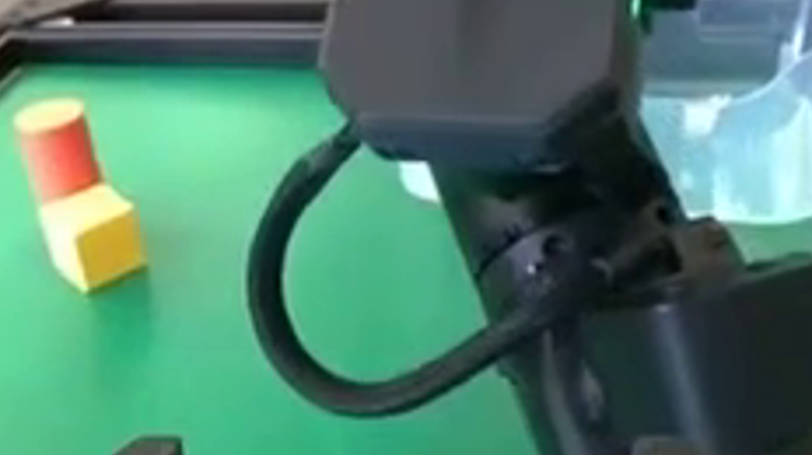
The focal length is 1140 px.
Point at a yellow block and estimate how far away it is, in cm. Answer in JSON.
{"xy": [92, 236], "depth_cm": 46.3}
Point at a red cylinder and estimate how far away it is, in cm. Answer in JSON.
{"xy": [47, 124], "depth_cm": 47.1}
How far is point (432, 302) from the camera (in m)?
0.440
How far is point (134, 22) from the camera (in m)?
0.699
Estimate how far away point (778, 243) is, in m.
0.444
